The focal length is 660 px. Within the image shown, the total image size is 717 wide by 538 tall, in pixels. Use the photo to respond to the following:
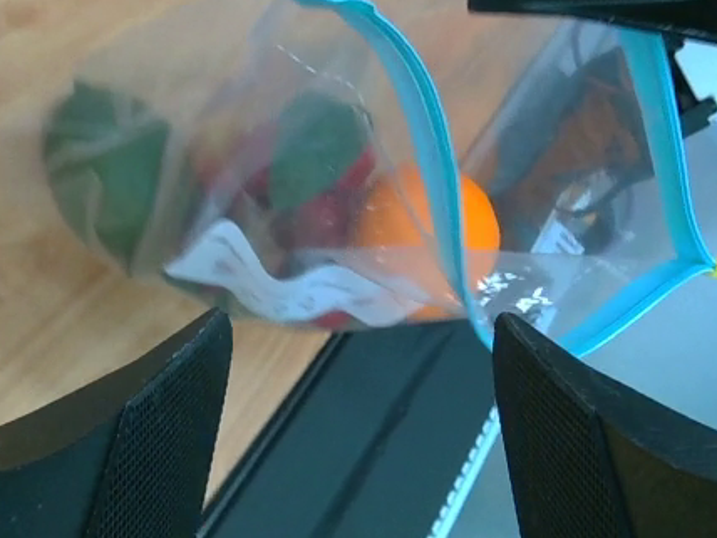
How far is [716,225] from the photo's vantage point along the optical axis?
64.7 centimetres

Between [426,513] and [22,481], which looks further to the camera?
[426,513]

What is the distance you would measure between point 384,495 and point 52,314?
0.22 meters

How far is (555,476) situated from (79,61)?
0.37 meters

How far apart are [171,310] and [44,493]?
31.8 cm

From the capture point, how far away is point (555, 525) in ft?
0.33

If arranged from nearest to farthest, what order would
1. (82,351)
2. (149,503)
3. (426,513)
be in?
1. (149,503)
2. (82,351)
3. (426,513)

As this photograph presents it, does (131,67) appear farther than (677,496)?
Yes

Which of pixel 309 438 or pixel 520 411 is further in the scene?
pixel 309 438

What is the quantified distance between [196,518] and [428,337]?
0.34 m

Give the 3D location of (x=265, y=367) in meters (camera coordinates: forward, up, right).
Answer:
(0.393, -0.058, -0.055)

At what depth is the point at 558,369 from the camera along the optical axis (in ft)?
0.35

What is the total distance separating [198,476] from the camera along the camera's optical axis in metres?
0.12

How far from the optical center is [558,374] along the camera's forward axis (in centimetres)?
10.3

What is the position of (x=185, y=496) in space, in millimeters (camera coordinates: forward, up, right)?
(112, -38, -29)

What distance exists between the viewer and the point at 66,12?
38.1cm

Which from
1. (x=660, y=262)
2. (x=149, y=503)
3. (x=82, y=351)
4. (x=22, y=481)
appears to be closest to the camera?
(x=22, y=481)

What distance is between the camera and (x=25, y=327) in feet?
1.10

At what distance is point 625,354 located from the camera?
0.54m

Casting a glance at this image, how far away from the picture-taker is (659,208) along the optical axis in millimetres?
219

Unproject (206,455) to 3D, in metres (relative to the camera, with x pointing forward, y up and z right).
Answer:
(0.127, -0.035, -0.029)

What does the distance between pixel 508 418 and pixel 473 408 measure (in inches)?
13.08
